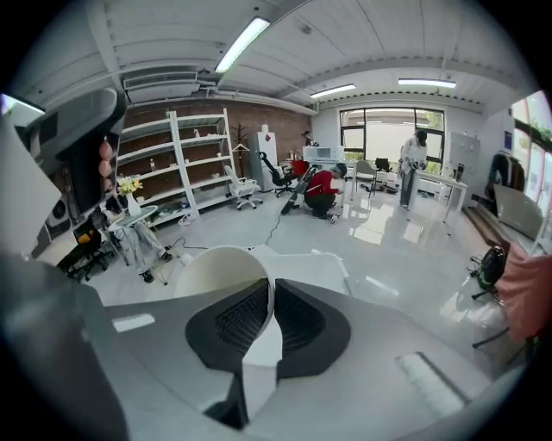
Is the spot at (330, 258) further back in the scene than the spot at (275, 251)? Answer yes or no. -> No.
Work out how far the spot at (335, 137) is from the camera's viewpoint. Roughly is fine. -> About 4.2 m.
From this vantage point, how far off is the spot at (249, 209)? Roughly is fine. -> About 2.4 m.
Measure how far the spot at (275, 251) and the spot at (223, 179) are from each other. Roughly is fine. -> About 2.0 m.
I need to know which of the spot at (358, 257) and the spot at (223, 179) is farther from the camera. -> The spot at (223, 179).
